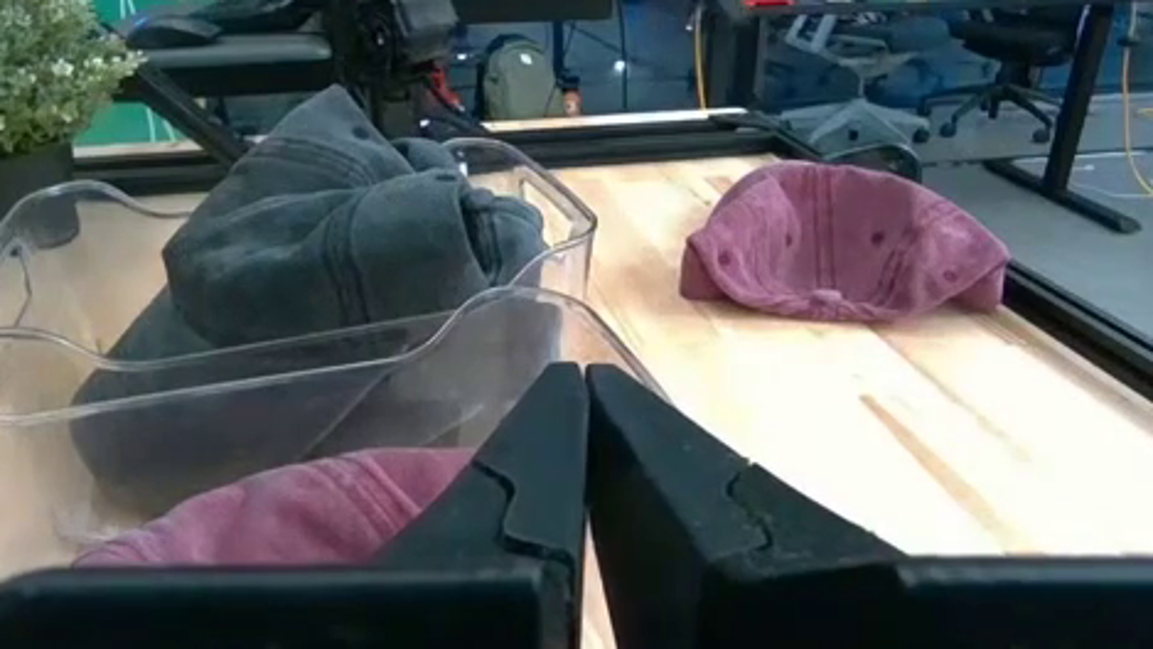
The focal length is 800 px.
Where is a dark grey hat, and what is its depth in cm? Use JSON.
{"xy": [342, 239], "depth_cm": 31.8}
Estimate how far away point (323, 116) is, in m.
0.42
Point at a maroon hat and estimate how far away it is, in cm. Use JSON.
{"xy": [829, 242], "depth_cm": 51.6}
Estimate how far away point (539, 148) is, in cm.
78.4
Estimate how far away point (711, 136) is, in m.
0.81
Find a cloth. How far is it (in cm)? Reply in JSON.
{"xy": [310, 515], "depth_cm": 25.0}
